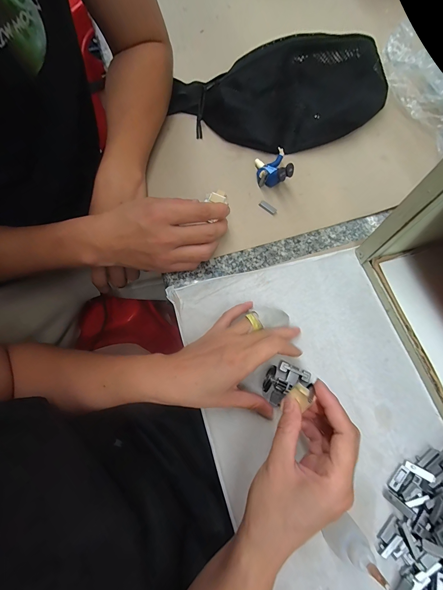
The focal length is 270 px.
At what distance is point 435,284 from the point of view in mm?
308

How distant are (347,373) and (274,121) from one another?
1.111 feet

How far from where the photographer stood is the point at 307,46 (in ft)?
1.15

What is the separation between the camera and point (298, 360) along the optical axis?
29.2 cm

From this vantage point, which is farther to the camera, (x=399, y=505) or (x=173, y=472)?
(x=173, y=472)

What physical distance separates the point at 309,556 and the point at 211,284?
268 millimetres

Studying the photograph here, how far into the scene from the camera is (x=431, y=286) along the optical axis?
0.31m

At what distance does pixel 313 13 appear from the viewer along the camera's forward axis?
51.4cm

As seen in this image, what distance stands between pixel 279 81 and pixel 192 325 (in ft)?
1.11

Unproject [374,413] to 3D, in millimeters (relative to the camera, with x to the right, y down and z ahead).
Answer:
(157, 121, 276)

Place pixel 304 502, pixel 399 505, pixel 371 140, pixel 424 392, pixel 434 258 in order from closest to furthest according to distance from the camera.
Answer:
pixel 304 502, pixel 399 505, pixel 424 392, pixel 434 258, pixel 371 140

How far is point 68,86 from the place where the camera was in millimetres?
308

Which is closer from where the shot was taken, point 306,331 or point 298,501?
point 298,501

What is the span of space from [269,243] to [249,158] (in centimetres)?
13.8

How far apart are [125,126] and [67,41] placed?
8.6 centimetres

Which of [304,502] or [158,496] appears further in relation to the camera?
[158,496]

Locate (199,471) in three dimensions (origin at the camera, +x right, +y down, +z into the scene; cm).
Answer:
(-2.7, 21.0, 32.2)

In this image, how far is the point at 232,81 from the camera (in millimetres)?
357

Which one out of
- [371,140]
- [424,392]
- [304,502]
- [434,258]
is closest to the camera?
[304,502]

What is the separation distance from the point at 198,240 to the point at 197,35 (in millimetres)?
440

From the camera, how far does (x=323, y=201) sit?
0.36m

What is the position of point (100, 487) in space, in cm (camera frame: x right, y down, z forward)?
(-10.1, 16.1, 22.6)

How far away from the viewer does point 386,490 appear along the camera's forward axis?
0.25 m
